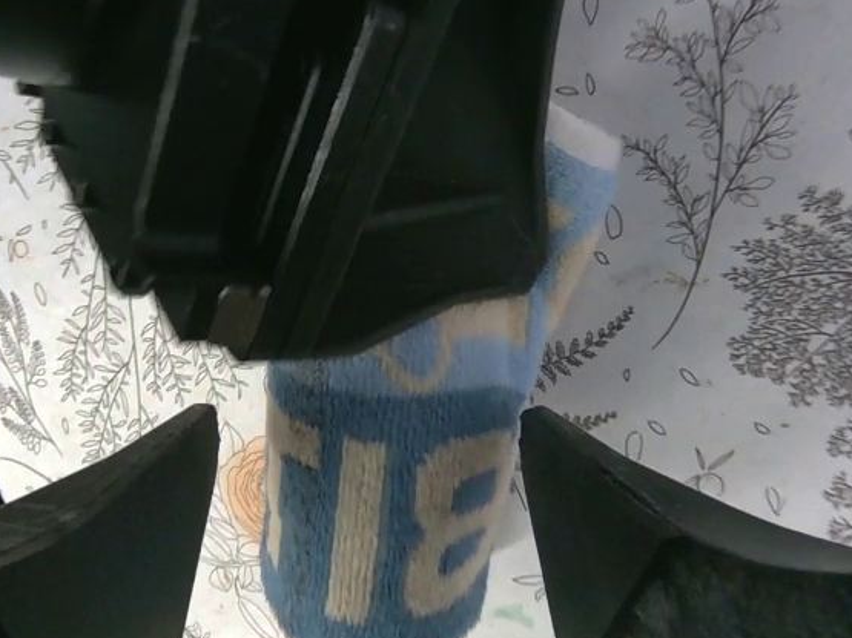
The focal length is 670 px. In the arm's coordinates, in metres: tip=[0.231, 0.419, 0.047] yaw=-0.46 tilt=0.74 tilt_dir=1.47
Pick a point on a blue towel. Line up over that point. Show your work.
Blue towel: at (395, 417)
Where the gripper would land: (367, 415)
Error right in the picture ≈ 0.012 m
Error up in the picture ≈ 0.006 m
Picture right, in the arm's axes = (cos(yaw), sin(yaw)) = (cos(-0.46), sin(-0.46)) = (0.896, -0.444)
Picture up, in the arm's axes = (-sin(yaw), cos(yaw)) = (0.444, 0.896)
Move = error right * picture right + error up * picture up = 0.012 * (0.896, -0.444) + 0.006 * (0.444, 0.896) = (0.013, 0.000) m
Target = tip + move = (0.231, 0.419) + (0.013, 0.000) = (0.244, 0.419) m
Length of the move = sqrt(0.013^2 + 0.000^2) = 0.013 m
Lined up before moving (within 0.02 m)? 0.013 < 0.02, so yes
